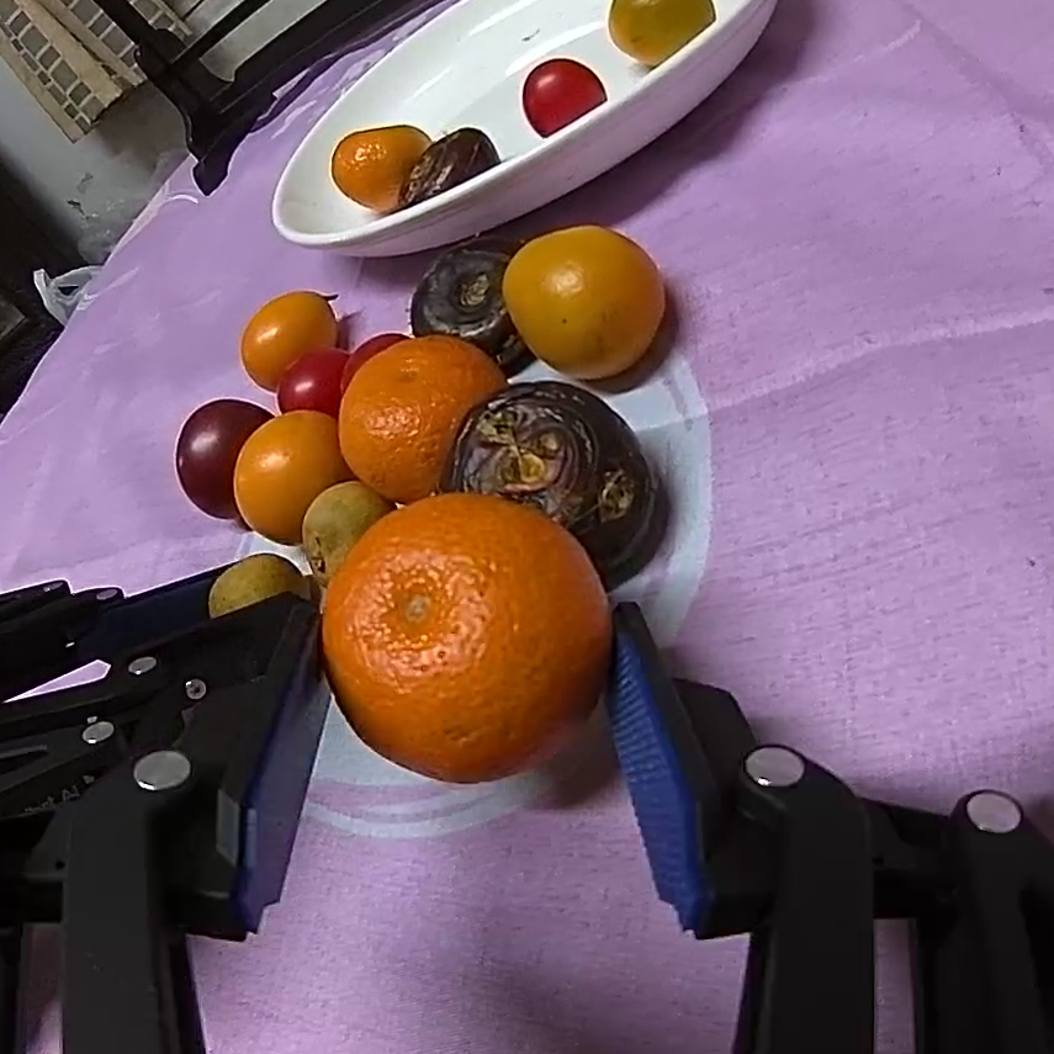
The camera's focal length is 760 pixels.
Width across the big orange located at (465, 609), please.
Around 4.4cm, I'd say.
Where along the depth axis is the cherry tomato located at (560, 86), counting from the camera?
24.1cm.
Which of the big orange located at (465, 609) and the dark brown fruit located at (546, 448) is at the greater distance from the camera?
Probably the dark brown fruit.
